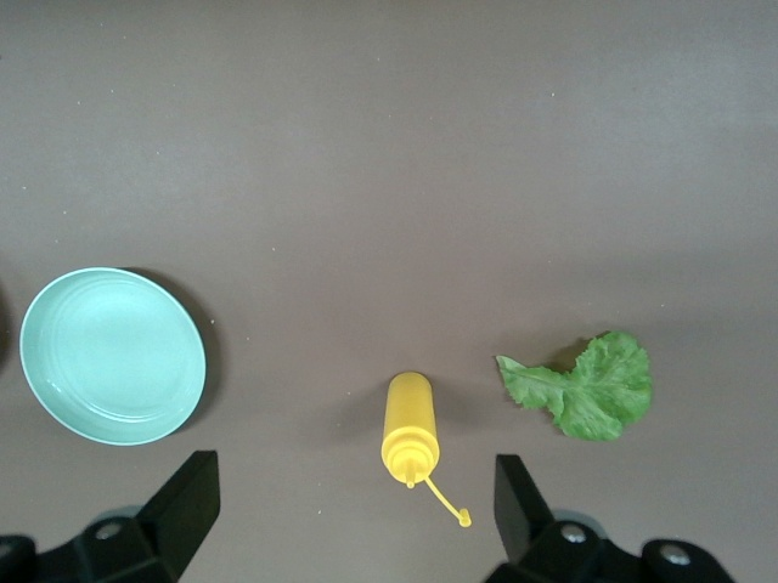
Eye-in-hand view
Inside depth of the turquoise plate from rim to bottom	1.9 centimeters
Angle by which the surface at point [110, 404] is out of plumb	86 deg
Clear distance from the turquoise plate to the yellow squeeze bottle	19.6 centimeters
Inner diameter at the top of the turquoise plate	18.9 centimeters
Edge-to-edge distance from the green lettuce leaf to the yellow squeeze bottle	7.4 centimeters
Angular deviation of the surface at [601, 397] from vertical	83 deg
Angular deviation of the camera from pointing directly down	12 deg
